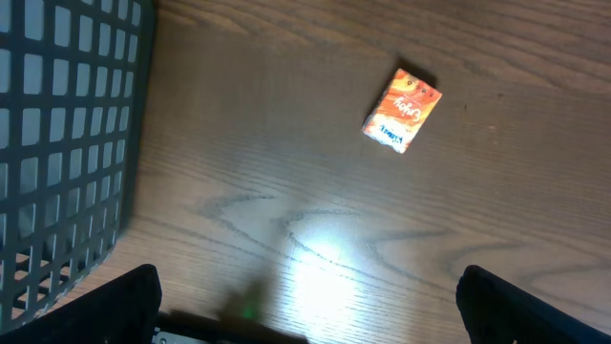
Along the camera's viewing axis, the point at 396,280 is thirty-nine centimetres out.
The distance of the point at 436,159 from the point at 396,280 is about sixteen centimetres.
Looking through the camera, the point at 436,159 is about thirty-six centimetres away.
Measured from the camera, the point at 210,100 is thirty-seven centimetres away.
